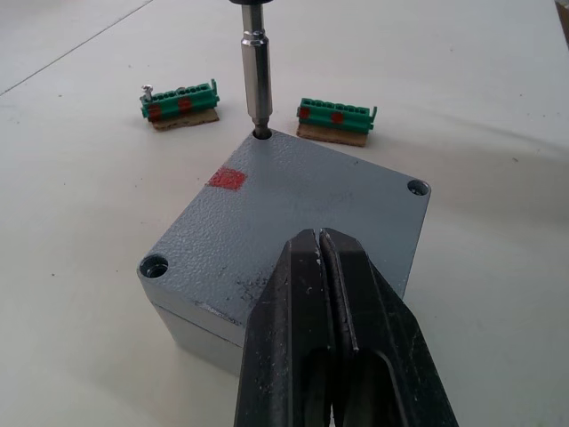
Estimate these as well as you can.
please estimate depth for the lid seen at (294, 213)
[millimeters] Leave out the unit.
117

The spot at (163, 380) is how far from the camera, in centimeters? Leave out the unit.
13.6

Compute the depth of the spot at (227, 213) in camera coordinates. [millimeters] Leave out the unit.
114

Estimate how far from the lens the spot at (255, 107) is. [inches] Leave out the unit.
5.2

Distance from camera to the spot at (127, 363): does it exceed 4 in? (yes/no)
Yes.

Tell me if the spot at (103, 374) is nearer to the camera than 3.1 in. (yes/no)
No.

